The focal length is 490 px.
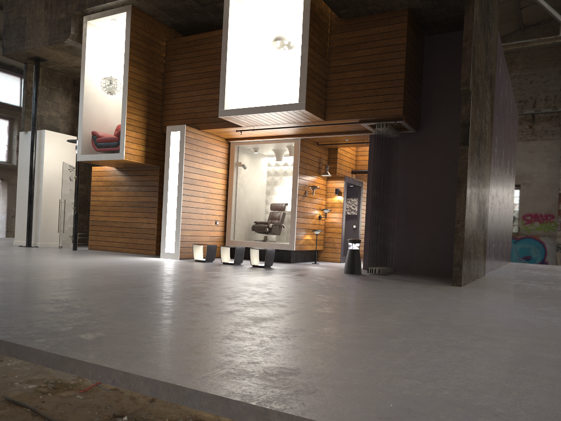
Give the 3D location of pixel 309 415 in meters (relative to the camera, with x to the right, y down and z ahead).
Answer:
(0.12, 0.76, 2.04)

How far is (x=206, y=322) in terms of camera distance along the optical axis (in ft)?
12.9

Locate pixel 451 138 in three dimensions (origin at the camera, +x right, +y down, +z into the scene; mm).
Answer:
(3536, -1996, 10055)

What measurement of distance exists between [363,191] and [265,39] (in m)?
6.22

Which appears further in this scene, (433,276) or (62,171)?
(62,171)

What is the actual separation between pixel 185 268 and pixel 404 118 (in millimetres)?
5029

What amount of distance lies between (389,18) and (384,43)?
1.49 feet

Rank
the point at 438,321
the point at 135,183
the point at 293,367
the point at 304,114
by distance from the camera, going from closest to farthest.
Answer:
the point at 293,367 < the point at 438,321 < the point at 304,114 < the point at 135,183

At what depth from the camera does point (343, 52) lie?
977 centimetres

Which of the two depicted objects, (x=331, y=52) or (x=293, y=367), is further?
(x=331, y=52)

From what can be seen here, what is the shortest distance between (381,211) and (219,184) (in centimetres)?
448

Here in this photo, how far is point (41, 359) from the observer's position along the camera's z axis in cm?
285

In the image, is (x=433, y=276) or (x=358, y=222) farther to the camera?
(x=358, y=222)

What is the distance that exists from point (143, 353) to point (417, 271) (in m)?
8.33

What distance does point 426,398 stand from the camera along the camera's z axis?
7.64 feet

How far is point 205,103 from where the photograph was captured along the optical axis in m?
11.4

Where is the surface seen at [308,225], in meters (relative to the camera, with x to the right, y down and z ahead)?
(0.71, -0.25, 12.25)

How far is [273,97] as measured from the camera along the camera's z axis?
11417mm

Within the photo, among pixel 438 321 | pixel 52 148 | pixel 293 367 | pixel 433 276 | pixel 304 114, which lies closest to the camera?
pixel 293 367

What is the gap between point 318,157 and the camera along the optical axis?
1257cm

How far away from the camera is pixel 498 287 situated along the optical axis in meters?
8.23

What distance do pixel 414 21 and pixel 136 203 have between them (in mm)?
7722

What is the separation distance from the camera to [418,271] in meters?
10.3
